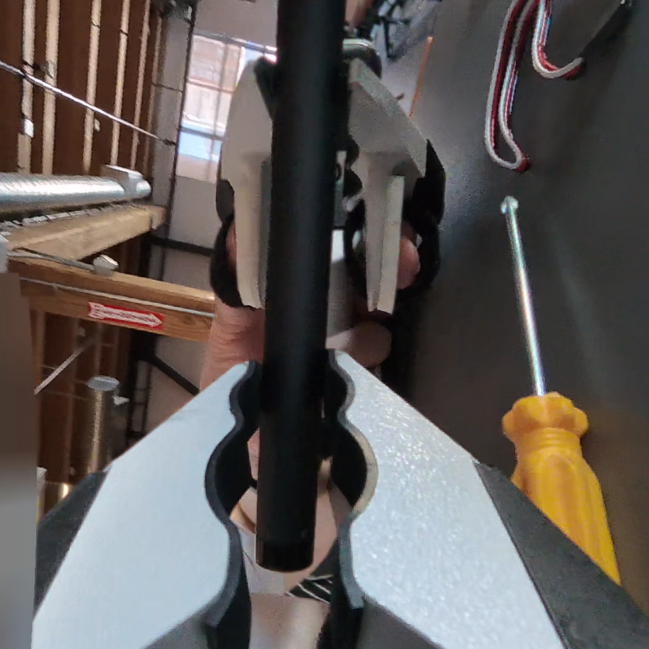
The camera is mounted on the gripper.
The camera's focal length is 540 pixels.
In camera coordinates, the point at (x=440, y=393) has a depth of 8.4 in.
Checking the point at (x=351, y=521) against the point at (x=547, y=78), the farther from the camera turns out to be the point at (x=547, y=78).
The distance from the camera to the point at (x=513, y=213) is 6.7 in.
From where the picture was taken, the point at (x=559, y=124) is about 6.8 in away.
Checking the point at (x=589, y=74) against the point at (x=305, y=530), the one with less depth is the point at (x=305, y=530).
The estimated distance from the point at (x=547, y=78) to the point at (x=559, y=124) is 0.9 in.
